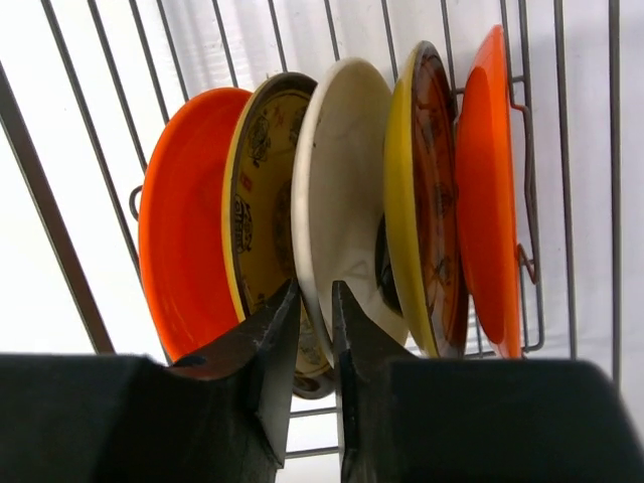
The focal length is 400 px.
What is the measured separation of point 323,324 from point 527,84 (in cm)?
19.6

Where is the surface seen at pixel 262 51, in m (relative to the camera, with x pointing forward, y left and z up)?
(0.239, 0.042, 0.114)

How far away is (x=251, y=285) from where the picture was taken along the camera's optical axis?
0.460ft

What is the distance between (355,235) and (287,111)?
63mm

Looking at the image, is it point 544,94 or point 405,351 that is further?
point 544,94

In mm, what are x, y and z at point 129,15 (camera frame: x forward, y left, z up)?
(238, 123, 136)

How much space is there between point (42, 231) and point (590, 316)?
394 millimetres

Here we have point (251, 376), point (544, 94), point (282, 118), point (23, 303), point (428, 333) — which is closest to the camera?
point (251, 376)

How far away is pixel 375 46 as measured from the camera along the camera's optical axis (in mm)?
234

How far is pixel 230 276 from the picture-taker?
0.129 meters

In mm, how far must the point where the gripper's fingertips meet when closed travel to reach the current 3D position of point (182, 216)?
59

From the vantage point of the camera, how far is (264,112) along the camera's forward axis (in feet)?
0.507

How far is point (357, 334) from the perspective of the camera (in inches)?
3.57

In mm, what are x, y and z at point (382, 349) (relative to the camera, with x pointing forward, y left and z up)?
(82, -11, -23)

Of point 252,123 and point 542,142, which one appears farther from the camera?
point 542,142

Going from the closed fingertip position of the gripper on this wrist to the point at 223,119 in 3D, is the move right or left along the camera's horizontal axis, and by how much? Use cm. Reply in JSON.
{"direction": "left", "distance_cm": 4.1}

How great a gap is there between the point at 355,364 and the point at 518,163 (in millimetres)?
219

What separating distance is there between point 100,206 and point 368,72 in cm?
20.7

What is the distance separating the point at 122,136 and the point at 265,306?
20.7 centimetres

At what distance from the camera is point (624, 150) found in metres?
0.242

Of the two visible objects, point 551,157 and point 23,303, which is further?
point 23,303

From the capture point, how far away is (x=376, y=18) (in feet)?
0.755

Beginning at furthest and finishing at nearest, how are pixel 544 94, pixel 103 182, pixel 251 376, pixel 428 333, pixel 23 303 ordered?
1. pixel 23 303
2. pixel 103 182
3. pixel 544 94
4. pixel 428 333
5. pixel 251 376

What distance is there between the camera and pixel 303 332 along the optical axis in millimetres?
154

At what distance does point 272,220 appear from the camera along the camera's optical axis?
16.1 cm

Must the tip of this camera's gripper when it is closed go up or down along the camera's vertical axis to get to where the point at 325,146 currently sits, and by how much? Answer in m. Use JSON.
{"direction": "up", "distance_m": 0.056}

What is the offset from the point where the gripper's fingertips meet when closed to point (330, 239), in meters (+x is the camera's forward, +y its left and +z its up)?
(0.014, -0.006, 0.019)
